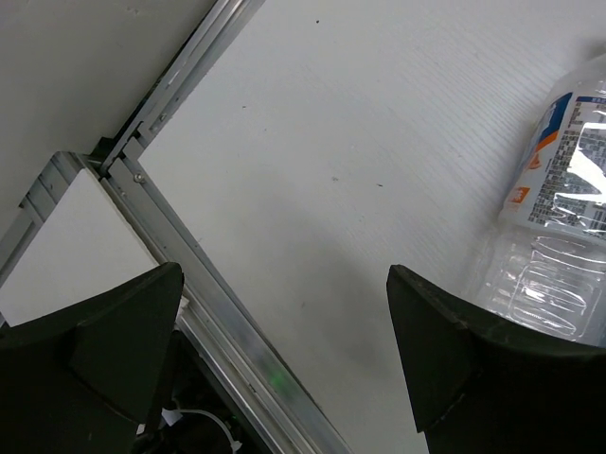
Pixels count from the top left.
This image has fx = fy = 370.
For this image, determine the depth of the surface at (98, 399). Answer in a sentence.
It's about 0.091 m away.

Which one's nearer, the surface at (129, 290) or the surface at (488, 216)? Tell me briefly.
The surface at (129, 290), by the look of it.

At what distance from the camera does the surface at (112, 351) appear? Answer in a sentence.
I'd estimate 0.097 m.

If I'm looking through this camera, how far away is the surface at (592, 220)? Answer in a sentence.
It's roughly 0.180 m from the lens.

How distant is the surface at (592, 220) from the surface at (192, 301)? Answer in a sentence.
That's roughly 0.306 m.

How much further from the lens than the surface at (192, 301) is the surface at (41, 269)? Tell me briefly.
0.062 m, approximately.

